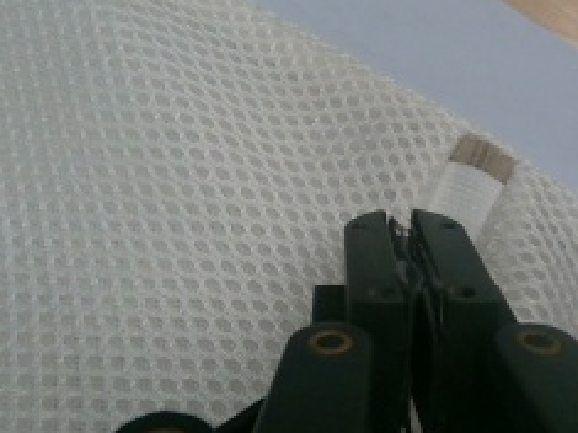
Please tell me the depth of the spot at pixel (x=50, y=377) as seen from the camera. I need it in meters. 0.08 m, roughly.
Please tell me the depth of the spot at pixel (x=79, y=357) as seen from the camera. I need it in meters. 0.09 m, roughly.
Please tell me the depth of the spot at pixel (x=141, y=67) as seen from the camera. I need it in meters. 0.11 m, roughly.
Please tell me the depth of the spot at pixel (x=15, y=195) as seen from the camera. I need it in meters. 0.10 m, roughly.
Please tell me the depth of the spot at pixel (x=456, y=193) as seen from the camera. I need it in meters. 0.10 m, roughly.
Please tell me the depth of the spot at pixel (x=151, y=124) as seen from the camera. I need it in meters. 0.11 m, roughly.
